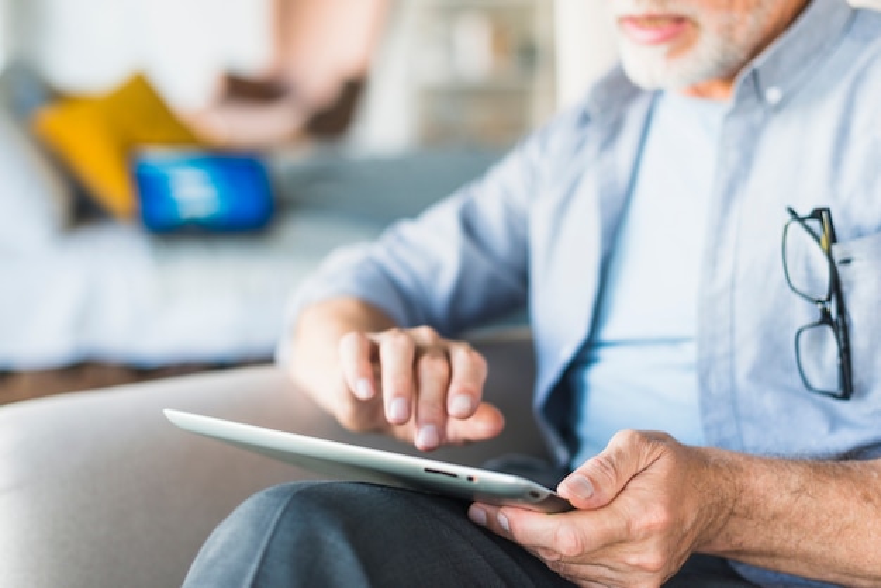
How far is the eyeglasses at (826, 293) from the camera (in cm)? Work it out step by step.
Edge pixels: (814, 208), (838, 399)
Physical span ≈ 16.4 cm
Span in the image = √((838 − 814)² + (399 − 208)²) = 193 px
Focal length ≈ 990 px
Distance from the camera = focal length × physical span / span in the image = 990 × 16.4 / 193 = 84.1 cm
